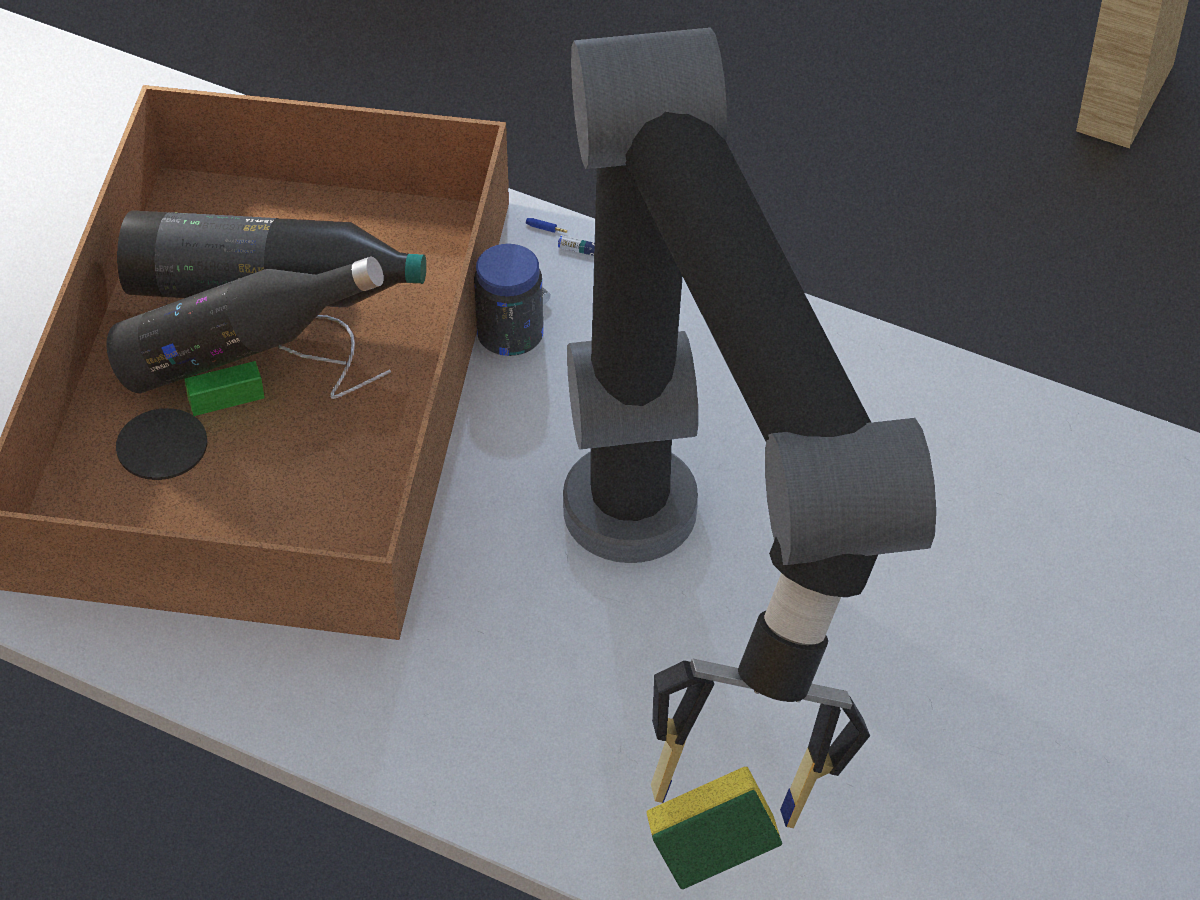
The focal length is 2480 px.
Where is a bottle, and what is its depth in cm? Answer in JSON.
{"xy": [228, 323], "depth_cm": 244.4}
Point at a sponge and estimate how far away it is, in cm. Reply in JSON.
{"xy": [713, 828], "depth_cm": 196.8}
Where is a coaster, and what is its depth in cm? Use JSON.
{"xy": [161, 444], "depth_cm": 250.6}
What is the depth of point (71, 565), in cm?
234.6
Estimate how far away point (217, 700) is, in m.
2.314
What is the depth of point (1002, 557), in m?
2.422
